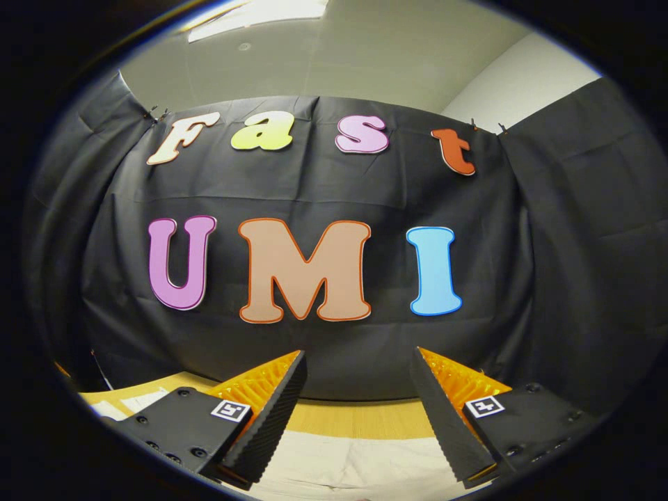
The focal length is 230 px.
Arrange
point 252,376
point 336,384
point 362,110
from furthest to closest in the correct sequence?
point 362,110 → point 336,384 → point 252,376

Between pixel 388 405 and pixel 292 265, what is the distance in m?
0.647

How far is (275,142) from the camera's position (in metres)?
0.725

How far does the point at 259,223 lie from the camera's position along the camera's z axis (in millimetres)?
626

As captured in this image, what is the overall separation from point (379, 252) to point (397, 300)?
168mm

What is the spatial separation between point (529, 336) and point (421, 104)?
2.910m

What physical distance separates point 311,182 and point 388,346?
62.0 cm

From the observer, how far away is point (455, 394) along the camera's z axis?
7.9 cm

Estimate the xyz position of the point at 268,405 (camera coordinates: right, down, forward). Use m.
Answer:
(-0.035, 0.085, 0.081)

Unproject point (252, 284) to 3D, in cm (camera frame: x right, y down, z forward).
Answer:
(-22.8, 10.5, 59.0)

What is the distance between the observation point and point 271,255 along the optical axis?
1.994 feet

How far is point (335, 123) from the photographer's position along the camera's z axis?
782 mm

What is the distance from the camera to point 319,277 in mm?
610

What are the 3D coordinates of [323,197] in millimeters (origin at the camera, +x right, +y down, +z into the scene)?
(-33, -183, 671)

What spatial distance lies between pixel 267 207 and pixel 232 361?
0.556 metres

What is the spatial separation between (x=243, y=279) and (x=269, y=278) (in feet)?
0.282

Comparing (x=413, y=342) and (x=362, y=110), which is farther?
(x=362, y=110)

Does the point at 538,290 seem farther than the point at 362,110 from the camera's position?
No

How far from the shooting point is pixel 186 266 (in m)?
0.567

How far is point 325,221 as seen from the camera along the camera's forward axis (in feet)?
2.125

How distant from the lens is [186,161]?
26.89 inches

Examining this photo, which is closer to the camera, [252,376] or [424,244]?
[252,376]

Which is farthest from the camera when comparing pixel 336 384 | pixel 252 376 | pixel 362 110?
pixel 362 110
